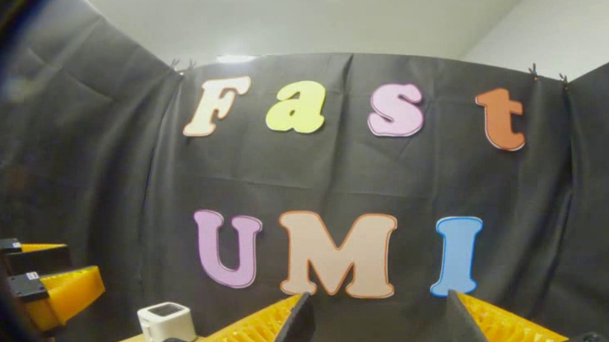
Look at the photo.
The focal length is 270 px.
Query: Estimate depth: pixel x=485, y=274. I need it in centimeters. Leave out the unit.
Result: 64.2
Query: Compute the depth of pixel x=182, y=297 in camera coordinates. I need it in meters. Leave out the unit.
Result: 0.836
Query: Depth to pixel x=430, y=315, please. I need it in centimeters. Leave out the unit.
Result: 66.4
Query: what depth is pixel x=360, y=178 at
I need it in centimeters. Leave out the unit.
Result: 85.3
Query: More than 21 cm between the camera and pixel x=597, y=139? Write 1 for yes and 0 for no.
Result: 1
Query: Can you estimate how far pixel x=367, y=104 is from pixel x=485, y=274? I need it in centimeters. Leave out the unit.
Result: 81.9
